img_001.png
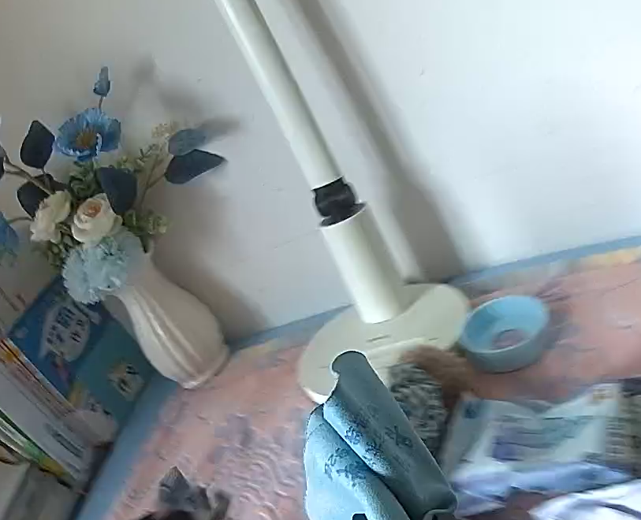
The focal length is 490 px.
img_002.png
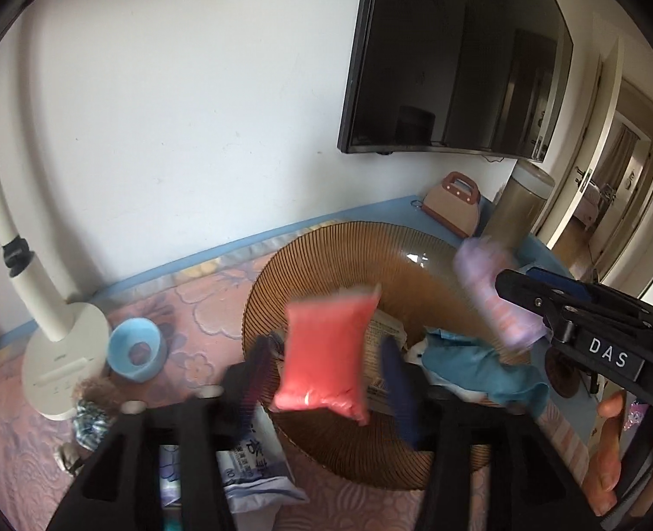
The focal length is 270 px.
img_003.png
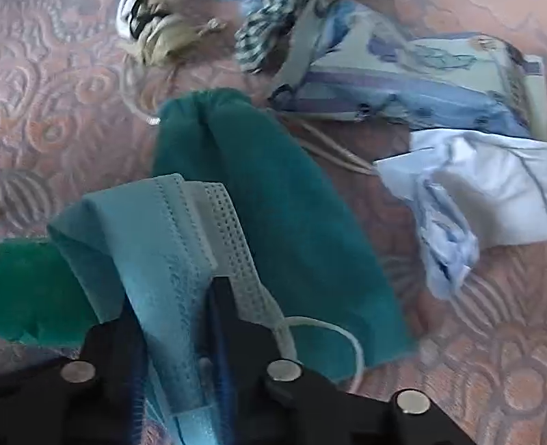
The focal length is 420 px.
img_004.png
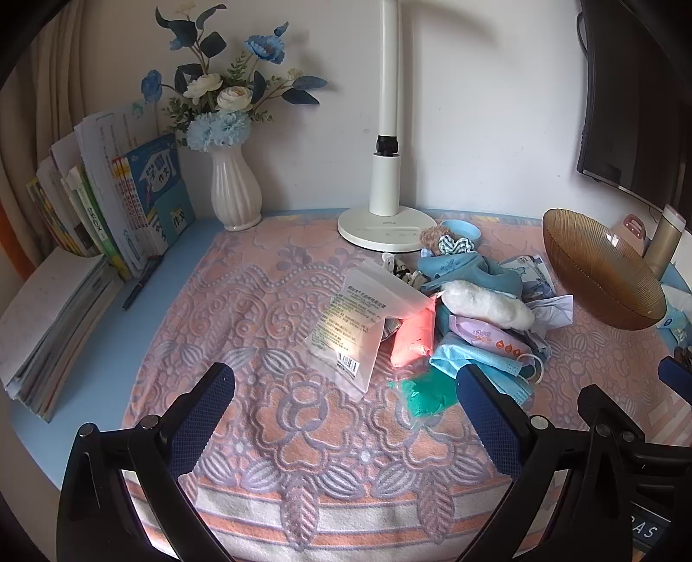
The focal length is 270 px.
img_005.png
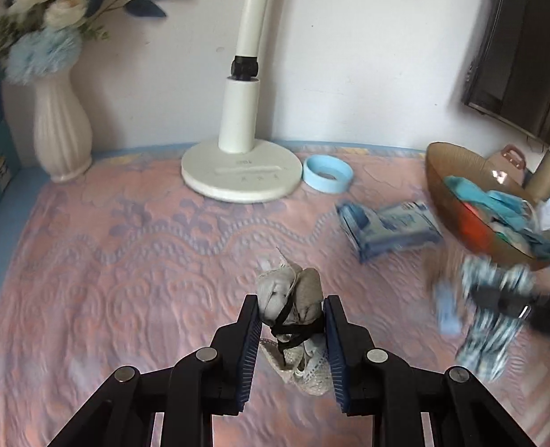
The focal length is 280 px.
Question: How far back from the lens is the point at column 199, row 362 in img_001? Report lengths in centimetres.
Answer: 53.7cm

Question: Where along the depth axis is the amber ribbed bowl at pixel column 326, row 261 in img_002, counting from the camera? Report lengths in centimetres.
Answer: 27.8cm

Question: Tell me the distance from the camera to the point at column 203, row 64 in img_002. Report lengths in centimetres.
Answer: 18.9cm

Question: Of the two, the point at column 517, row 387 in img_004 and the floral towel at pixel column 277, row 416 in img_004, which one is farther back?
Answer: the floral towel at pixel column 277, row 416 in img_004

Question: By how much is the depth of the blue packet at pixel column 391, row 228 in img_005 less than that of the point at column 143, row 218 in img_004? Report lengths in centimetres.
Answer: 9.8cm

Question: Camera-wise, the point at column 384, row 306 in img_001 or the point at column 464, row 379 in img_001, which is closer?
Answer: the point at column 464, row 379 in img_001

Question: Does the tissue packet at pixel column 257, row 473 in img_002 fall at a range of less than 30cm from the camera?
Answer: yes

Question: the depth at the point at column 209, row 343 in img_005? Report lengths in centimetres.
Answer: 18.6cm

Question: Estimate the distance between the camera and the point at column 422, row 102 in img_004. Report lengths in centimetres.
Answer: 35.0cm

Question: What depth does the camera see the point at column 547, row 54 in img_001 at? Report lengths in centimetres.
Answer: 34.0cm

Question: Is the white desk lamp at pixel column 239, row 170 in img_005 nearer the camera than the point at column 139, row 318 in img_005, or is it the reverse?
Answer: the point at column 139, row 318 in img_005

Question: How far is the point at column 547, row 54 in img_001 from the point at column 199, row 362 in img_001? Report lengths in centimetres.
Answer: 46.6cm

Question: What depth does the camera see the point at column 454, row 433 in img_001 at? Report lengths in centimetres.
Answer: 26.0cm

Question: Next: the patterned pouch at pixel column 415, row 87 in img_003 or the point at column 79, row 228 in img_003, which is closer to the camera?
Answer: the point at column 79, row 228 in img_003

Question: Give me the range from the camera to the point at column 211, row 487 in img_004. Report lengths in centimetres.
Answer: 14.4cm

